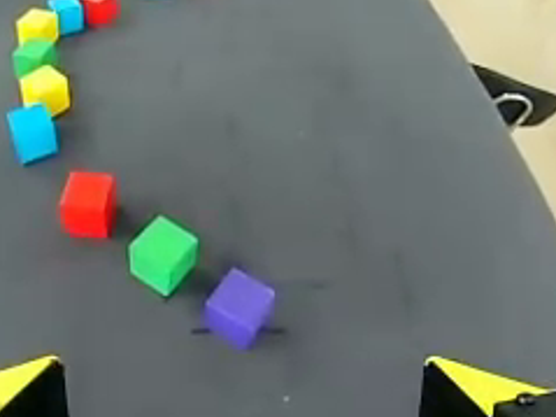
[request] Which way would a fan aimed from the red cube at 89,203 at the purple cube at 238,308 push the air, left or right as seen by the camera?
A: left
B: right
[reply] B
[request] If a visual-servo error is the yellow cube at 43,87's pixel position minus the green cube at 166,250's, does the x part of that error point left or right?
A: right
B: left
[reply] B
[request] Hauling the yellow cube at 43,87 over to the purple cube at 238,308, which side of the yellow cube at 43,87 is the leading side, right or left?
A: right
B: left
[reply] A
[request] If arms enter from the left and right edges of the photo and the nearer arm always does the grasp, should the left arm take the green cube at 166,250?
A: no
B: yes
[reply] B
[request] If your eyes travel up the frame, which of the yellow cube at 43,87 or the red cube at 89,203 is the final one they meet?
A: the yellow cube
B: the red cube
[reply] A
